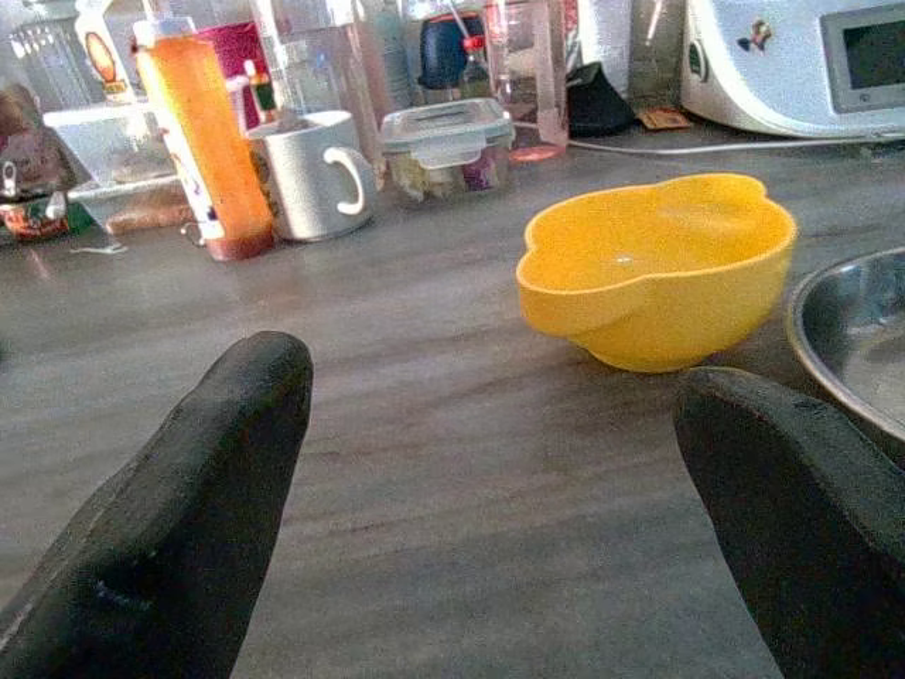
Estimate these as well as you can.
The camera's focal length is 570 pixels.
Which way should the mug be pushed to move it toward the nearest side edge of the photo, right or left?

Left.

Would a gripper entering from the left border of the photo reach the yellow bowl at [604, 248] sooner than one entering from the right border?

No.

